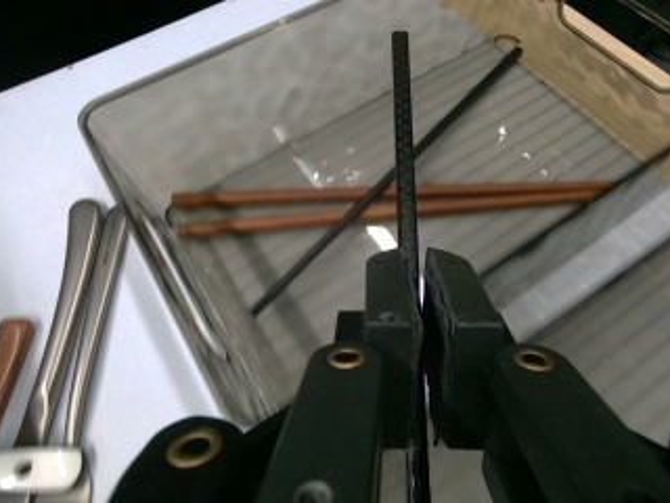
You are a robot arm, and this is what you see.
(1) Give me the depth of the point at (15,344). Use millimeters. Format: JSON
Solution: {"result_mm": 226}
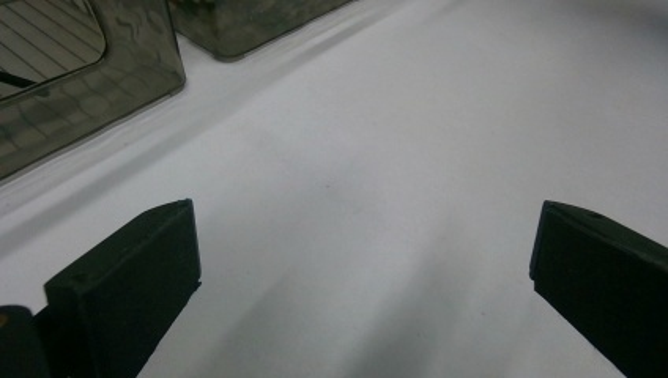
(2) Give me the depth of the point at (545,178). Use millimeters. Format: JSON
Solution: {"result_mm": 176}
